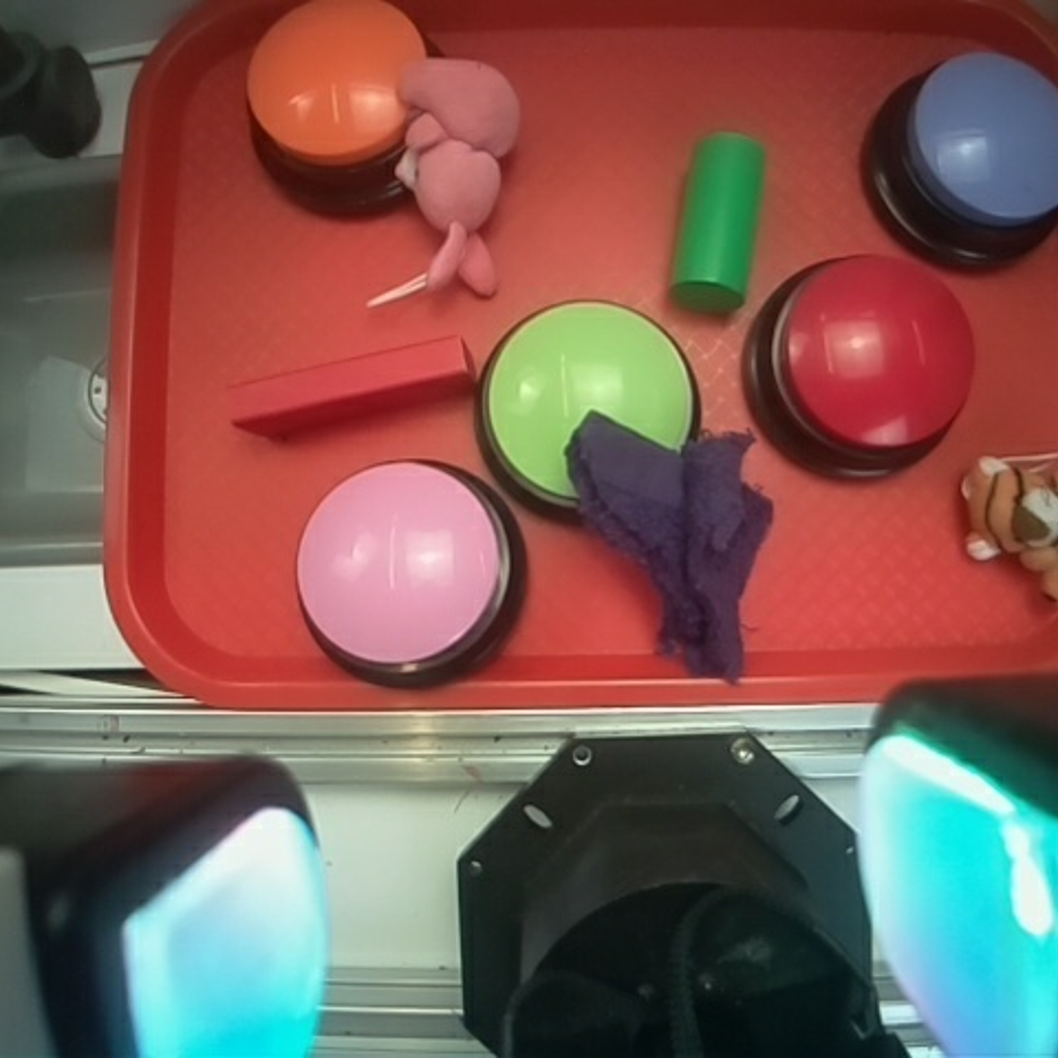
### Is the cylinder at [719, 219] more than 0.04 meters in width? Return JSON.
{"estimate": false}

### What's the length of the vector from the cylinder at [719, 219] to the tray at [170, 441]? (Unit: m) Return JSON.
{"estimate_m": 0.235}

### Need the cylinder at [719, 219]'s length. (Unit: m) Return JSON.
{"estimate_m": 0.067}

